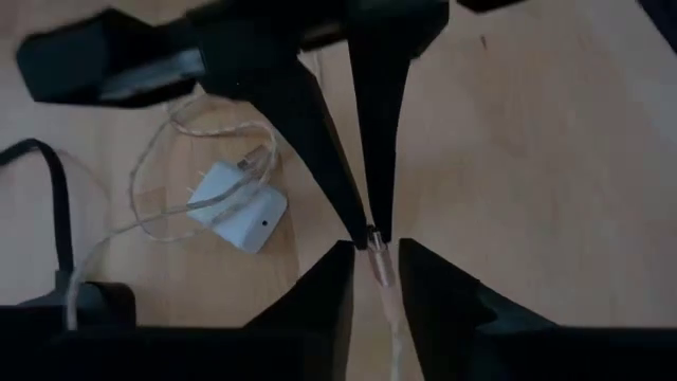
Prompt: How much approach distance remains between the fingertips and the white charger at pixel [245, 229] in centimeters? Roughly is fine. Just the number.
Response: 8

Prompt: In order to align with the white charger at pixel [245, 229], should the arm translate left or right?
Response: left

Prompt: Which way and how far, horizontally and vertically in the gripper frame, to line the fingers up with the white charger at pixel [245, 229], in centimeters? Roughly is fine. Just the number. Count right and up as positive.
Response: (-6, -3)

